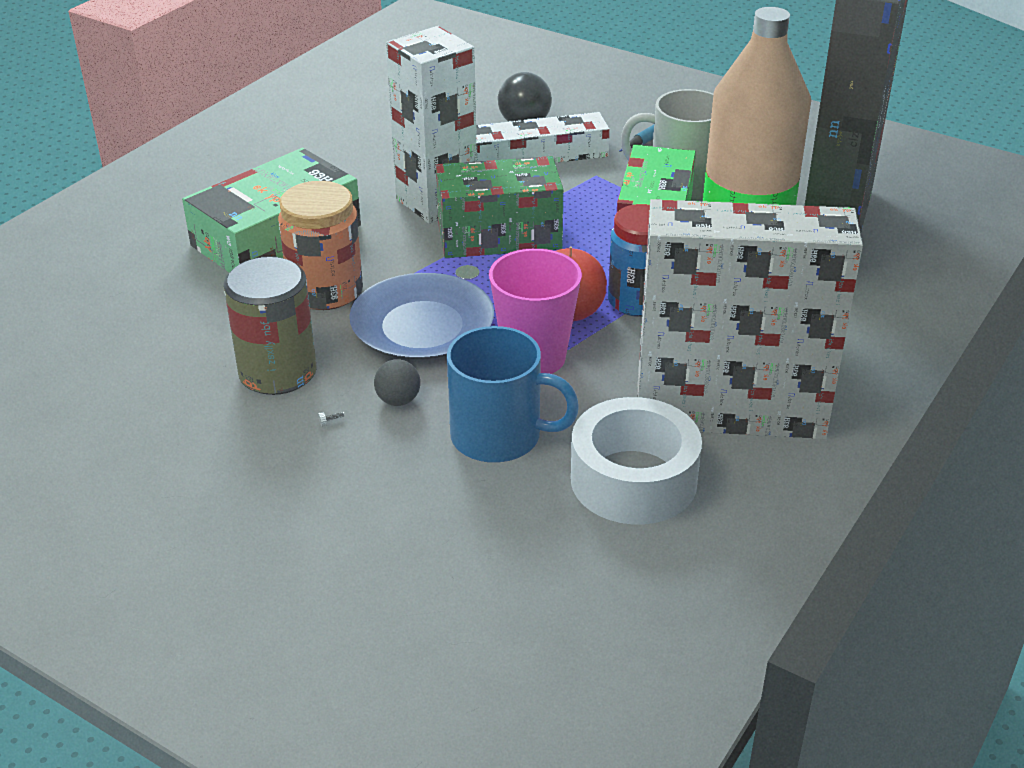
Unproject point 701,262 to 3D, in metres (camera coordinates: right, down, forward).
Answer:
(0.155, -0.099, 1.100)

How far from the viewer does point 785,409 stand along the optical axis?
1187 mm

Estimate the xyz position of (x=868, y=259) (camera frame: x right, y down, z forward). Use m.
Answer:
(0.380, -0.133, 1.433)

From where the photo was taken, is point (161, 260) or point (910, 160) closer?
point (161, 260)

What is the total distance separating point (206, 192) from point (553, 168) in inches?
14.57

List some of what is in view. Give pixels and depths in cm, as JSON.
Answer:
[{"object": "box", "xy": [747, 313], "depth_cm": 112.7}]

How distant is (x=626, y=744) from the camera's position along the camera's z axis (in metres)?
0.949

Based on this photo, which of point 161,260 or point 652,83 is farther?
point 652,83

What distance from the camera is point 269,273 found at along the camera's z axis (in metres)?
1.219

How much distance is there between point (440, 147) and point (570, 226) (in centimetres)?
16.8

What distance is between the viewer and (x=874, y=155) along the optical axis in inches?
54.72

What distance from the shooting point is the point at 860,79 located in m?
1.263

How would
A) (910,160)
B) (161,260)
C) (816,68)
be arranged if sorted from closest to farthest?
(161,260), (910,160), (816,68)

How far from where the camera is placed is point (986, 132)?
349.8 cm

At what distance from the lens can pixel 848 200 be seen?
4.402 feet

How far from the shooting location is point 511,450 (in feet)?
3.862

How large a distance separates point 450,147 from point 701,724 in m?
0.728

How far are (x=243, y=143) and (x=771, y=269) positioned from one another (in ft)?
2.585
